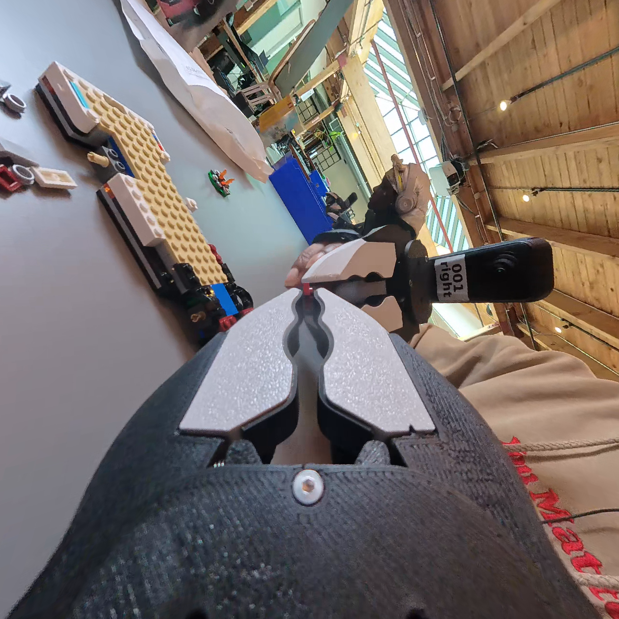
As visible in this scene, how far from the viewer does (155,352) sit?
0.135 m

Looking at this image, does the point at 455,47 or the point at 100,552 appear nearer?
the point at 100,552

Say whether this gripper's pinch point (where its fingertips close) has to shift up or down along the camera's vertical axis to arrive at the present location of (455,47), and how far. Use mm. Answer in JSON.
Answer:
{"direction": "up", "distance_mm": 3777}

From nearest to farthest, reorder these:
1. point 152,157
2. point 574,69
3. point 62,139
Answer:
point 62,139, point 152,157, point 574,69

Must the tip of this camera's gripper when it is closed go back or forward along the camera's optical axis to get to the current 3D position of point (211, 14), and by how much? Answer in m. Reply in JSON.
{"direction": "forward", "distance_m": 0.274}

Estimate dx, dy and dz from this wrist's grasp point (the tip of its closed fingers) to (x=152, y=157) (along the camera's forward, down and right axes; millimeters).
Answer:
(38, -97, -110)

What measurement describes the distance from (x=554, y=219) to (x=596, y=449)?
16.097 feet

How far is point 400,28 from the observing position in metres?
3.886

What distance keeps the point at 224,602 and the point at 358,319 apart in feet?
0.271

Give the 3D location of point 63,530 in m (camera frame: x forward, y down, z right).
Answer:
(0.078, 0.066, -0.074)

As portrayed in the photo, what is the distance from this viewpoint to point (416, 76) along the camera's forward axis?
4.132m

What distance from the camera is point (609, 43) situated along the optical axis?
2185 millimetres

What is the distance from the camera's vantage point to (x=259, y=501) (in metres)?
0.048

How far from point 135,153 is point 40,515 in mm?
182

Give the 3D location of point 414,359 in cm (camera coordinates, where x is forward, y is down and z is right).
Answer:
(8.5, 1.6, 3.4)

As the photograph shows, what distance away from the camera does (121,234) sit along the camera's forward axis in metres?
0.150

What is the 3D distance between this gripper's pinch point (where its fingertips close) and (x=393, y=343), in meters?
0.064

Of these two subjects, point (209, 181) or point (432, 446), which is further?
point (209, 181)

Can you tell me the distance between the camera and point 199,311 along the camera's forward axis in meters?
0.159

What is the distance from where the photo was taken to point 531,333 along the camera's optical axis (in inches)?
193.42

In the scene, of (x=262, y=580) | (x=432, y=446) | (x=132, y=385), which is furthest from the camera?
(x=132, y=385)

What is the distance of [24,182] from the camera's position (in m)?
0.112

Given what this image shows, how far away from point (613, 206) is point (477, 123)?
2.317 metres

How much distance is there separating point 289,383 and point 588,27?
13.450ft

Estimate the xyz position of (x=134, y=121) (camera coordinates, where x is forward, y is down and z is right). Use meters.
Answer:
(0.183, -0.133, -0.123)

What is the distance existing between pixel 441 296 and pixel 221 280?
19.1cm

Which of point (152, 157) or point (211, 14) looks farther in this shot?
point (211, 14)
